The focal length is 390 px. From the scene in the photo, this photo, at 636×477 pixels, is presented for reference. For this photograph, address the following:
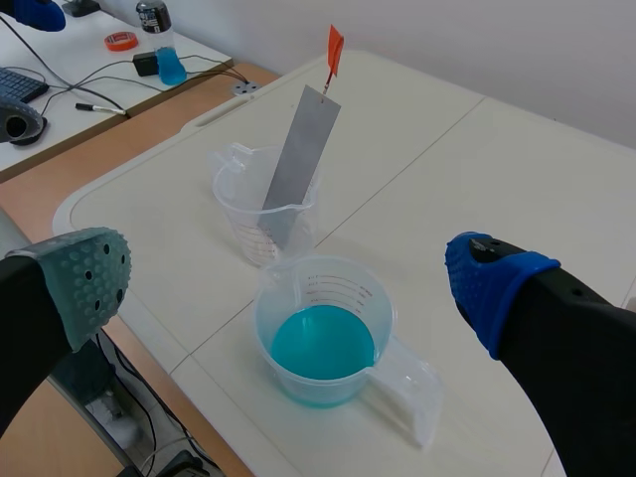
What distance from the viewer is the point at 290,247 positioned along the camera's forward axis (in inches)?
14.20

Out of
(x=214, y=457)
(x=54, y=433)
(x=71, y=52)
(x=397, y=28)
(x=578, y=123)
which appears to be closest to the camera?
(x=214, y=457)

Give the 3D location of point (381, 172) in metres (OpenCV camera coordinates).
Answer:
(0.068, -0.076, 0.461)

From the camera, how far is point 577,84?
0.59 m

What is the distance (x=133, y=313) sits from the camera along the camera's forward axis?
349mm

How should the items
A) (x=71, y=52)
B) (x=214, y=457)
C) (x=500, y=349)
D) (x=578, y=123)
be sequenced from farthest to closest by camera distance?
(x=71, y=52)
(x=578, y=123)
(x=214, y=457)
(x=500, y=349)

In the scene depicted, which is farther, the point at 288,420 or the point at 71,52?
the point at 71,52

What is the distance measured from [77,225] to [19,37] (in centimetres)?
113.9

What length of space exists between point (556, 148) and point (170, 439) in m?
1.25

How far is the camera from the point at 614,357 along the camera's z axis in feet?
0.20

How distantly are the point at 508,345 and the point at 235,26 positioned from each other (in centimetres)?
114.9

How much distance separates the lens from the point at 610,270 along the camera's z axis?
1.196 feet

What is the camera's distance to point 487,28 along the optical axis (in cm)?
62.3

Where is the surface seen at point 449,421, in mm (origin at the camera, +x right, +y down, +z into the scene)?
(93, 137, 285)

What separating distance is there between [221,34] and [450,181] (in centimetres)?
93.5

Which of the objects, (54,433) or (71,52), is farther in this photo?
(71,52)

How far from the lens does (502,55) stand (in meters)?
0.63

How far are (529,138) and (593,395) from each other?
1.649 ft

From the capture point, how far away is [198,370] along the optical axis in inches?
12.37

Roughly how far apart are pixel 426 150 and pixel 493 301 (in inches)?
16.55

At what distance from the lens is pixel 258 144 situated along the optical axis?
1.647 ft

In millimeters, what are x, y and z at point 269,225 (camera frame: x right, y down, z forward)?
(-45, -9, 323)

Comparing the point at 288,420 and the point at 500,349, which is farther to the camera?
the point at 288,420
